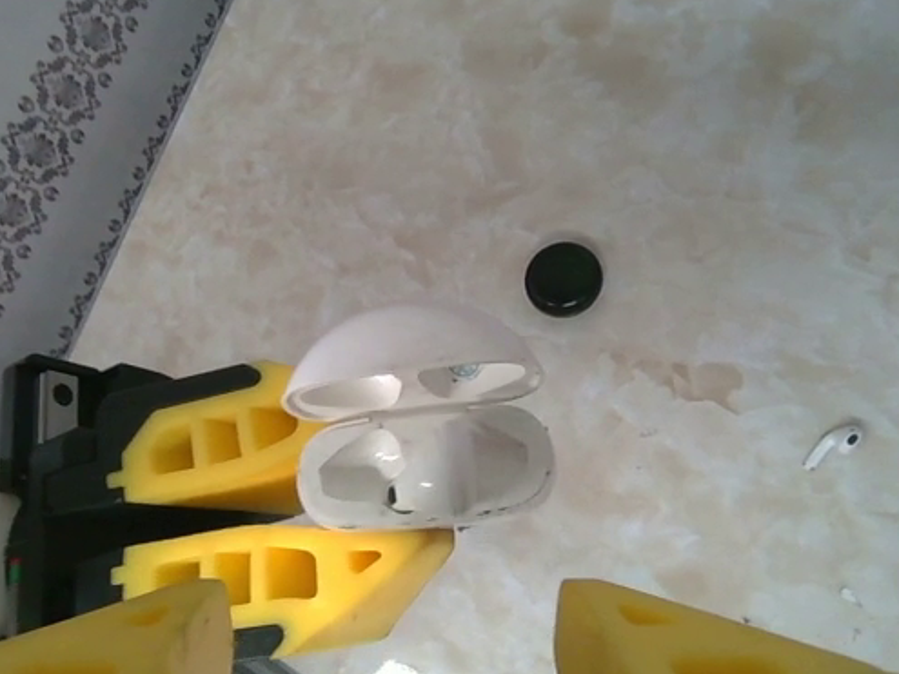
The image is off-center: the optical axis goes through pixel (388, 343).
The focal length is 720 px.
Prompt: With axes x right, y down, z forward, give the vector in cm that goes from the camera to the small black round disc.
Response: 11.1, -4.5, 45.2

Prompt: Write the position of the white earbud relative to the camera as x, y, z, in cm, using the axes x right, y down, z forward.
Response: 24.3, 4.9, 37.5

